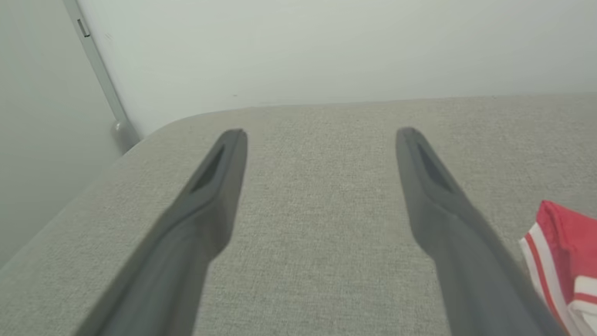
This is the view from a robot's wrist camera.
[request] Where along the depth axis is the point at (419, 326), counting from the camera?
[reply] The depth of the point at (419, 326) is 22.9 cm.
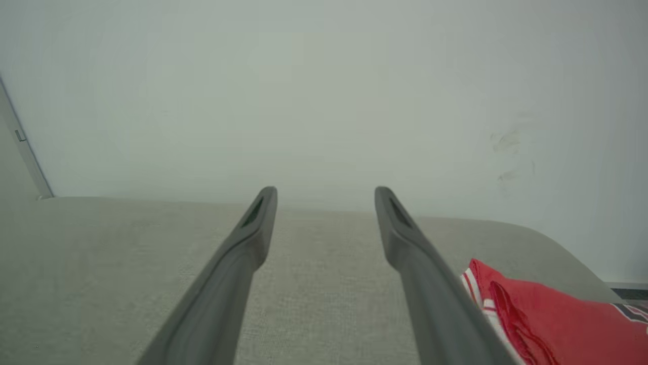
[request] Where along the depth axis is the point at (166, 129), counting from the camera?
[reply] The depth of the point at (166, 129) is 67.4 cm.
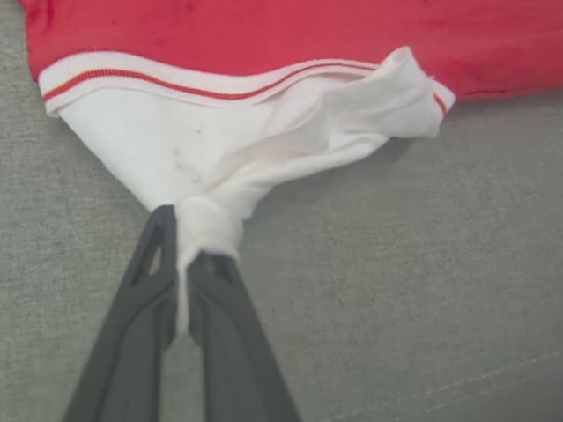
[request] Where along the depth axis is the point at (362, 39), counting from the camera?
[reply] The depth of the point at (362, 39) is 24.1 cm.
